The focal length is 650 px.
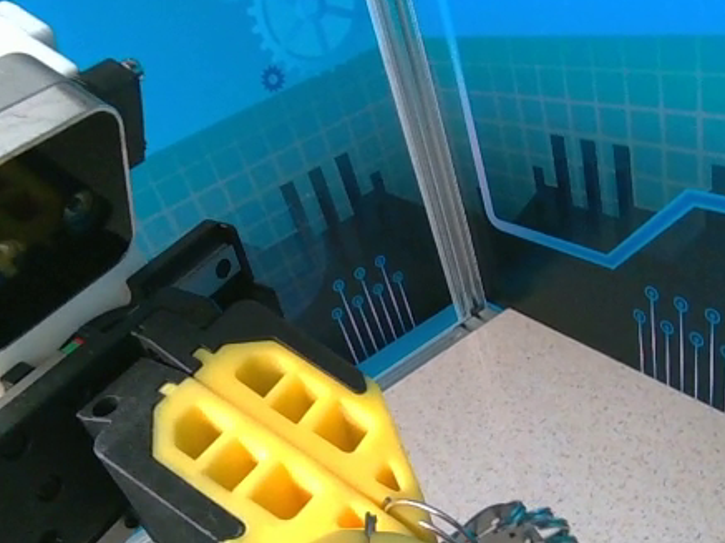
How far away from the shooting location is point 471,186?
0.919 meters

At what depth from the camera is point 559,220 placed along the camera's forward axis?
79.1 centimetres

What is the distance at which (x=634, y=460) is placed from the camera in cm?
68.2

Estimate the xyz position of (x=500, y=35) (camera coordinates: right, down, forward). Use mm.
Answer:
(151, -257, 732)

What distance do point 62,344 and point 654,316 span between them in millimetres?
699

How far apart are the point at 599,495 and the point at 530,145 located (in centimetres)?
40.0

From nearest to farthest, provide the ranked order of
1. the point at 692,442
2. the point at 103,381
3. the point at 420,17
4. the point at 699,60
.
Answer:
the point at 103,381
the point at 699,60
the point at 692,442
the point at 420,17

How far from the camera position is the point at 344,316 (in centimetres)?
95.6

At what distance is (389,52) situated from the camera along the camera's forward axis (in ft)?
2.802

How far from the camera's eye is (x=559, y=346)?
0.876 meters

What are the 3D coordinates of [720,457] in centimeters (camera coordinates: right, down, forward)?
(37.0, 19.2, 65.3)

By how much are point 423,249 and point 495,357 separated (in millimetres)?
199

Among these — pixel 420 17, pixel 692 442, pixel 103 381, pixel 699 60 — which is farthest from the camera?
pixel 420 17

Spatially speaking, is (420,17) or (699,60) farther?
(420,17)

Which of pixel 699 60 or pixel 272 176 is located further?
pixel 272 176

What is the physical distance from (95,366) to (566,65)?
63.1 cm

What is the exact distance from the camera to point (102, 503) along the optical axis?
159 millimetres

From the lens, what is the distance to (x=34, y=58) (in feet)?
0.392

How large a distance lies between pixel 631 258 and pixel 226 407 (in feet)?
2.181

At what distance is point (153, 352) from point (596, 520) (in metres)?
0.606

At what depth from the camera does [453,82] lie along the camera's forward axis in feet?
2.758

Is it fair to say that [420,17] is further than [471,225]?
No

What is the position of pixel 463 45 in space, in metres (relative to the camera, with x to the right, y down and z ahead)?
(0.120, -0.266, 0.791)
